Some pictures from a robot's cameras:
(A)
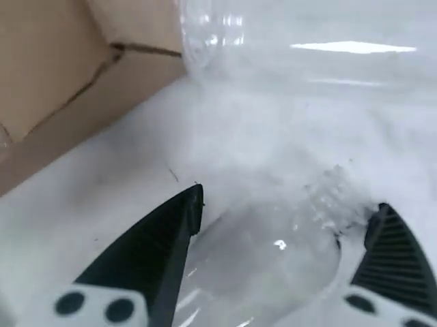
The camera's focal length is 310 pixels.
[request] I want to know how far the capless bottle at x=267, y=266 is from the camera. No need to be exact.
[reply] 0.14 m
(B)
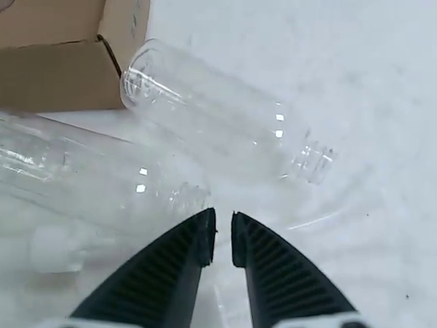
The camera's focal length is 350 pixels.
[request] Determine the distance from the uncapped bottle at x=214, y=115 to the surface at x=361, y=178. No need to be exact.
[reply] 0.09 m
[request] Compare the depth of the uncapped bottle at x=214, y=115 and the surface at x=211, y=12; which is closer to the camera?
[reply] the uncapped bottle at x=214, y=115
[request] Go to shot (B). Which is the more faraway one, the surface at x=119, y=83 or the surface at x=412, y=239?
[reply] the surface at x=119, y=83
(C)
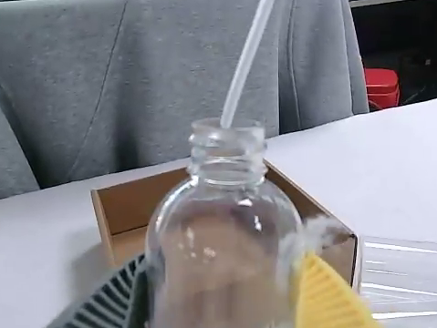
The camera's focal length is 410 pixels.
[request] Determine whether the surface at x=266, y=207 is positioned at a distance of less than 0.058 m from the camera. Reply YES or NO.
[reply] NO
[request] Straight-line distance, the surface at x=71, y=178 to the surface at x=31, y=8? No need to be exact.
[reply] 0.19 m
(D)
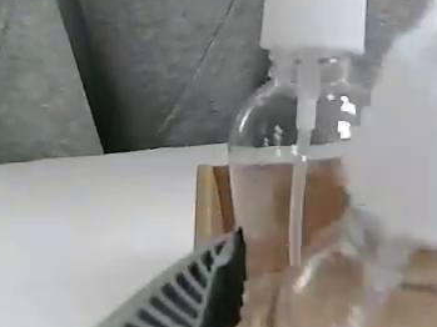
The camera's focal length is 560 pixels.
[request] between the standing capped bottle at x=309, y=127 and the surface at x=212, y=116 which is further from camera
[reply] the surface at x=212, y=116
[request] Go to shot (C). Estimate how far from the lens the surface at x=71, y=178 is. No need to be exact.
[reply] 0.49 m
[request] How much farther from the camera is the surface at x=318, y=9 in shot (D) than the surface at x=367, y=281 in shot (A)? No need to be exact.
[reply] 0.03 m
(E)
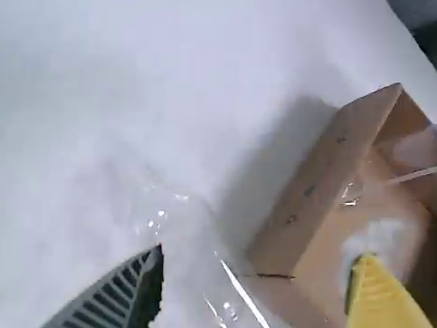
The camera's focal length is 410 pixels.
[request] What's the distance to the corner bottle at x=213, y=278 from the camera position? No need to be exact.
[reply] 0.25 m
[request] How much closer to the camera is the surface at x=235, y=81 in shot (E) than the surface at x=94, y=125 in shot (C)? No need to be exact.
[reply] 0.18 m
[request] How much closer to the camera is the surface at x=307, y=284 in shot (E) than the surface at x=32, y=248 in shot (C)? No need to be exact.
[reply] 0.09 m
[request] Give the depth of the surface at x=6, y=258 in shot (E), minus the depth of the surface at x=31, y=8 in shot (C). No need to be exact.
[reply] -0.22 m
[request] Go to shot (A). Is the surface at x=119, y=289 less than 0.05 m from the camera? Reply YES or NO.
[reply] NO
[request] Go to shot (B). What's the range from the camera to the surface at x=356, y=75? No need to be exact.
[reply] 0.22 m
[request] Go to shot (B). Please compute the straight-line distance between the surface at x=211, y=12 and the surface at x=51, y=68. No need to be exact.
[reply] 0.11 m
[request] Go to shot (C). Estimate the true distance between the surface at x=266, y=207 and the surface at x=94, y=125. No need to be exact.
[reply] 0.40 m
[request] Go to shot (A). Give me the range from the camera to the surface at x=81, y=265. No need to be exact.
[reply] 0.17 m
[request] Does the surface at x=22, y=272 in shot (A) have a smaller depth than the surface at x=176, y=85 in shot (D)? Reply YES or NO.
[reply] YES
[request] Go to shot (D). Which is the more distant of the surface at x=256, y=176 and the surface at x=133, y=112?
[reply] the surface at x=133, y=112
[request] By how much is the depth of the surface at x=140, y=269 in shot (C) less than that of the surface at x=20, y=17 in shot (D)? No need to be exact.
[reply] 0.20 m
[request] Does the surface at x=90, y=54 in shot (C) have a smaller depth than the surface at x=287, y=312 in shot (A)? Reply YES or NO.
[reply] NO
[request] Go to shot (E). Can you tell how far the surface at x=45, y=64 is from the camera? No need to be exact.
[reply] 0.22 m
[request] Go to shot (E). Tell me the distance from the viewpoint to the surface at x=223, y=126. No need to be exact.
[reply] 0.27 m
